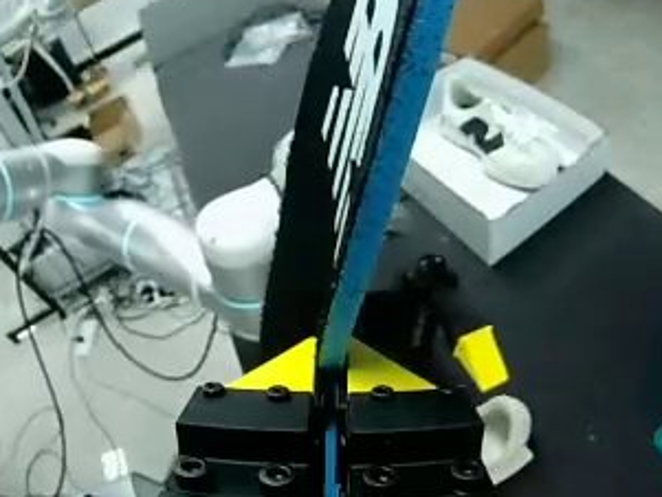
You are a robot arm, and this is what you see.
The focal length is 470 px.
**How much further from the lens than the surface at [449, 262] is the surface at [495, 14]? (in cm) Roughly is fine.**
~124 centimeters.

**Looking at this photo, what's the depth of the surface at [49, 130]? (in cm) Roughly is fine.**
~344 centimeters.

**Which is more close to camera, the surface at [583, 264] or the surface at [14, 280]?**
The surface at [583, 264].

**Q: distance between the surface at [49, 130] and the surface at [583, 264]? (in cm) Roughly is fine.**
~411 centimeters.

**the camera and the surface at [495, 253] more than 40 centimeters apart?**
Yes.

